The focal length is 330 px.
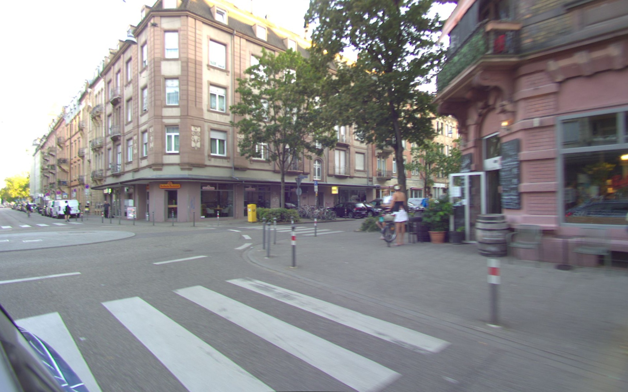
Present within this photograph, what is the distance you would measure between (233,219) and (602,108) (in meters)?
24.0

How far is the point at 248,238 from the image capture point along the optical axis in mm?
13808

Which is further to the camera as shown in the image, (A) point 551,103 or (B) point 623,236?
(A) point 551,103

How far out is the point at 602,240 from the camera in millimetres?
6295

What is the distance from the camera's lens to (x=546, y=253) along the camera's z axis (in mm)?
6818

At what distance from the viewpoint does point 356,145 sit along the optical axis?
3859 centimetres

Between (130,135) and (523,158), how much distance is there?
99.5 feet

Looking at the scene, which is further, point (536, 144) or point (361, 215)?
point (361, 215)

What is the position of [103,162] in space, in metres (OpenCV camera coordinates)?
(-22.51, -3.41, 35.70)

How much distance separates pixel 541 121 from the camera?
7.10 m

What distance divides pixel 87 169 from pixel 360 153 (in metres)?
34.9

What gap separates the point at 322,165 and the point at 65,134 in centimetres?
4716

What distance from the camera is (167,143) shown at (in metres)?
25.0

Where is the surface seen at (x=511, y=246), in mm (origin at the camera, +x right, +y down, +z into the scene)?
(4717, 1172, 7620)

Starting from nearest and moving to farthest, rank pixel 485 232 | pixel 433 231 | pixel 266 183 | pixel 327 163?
pixel 485 232 → pixel 433 231 → pixel 266 183 → pixel 327 163

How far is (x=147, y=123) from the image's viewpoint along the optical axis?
84.9 feet

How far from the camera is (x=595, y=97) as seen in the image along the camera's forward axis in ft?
21.5

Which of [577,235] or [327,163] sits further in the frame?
[327,163]

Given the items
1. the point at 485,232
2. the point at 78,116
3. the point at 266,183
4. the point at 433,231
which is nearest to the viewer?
the point at 485,232

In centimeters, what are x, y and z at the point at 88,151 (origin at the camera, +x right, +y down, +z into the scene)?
(-2831, -539, 4190)

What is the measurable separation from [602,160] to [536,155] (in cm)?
448

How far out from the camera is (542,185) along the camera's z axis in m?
7.08

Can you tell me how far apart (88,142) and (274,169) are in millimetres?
28012
